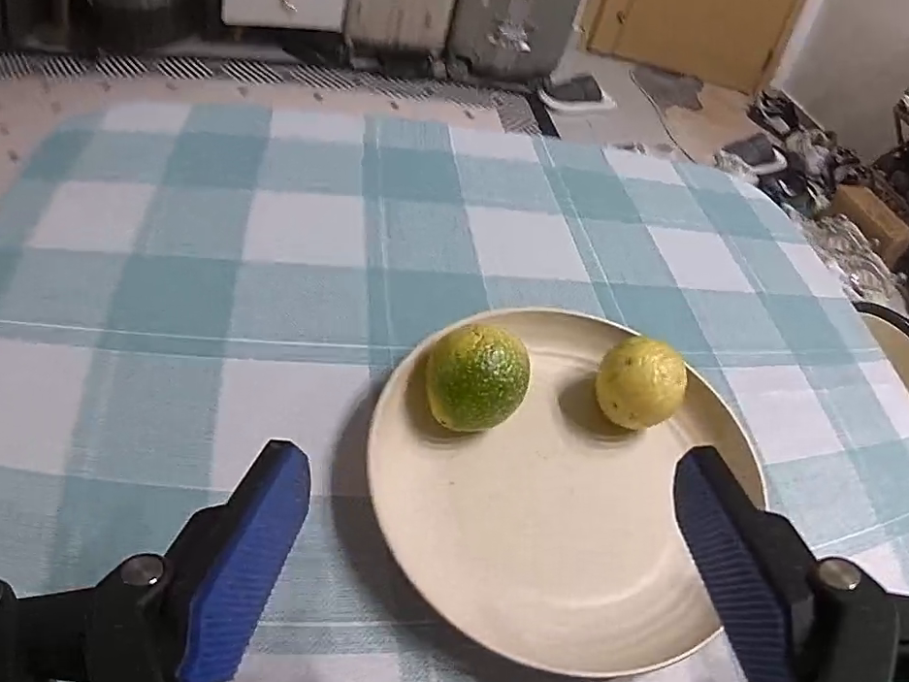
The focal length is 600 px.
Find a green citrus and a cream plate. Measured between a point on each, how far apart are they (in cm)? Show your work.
Green citrus: at (477, 369), depth ≈ 29.0 cm
Cream plate: at (536, 531), depth ≈ 28.3 cm
Difference in the image plane ≈ 8.8 cm
Depth difference = 29.0 − 28.3 = 0.7 cm
Distance = √(difference in the image plane² + depth difference²) = √(8.8² + 0.7²) = 8.8 cm
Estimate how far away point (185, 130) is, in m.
0.458
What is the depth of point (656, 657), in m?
0.226
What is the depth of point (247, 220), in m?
0.398
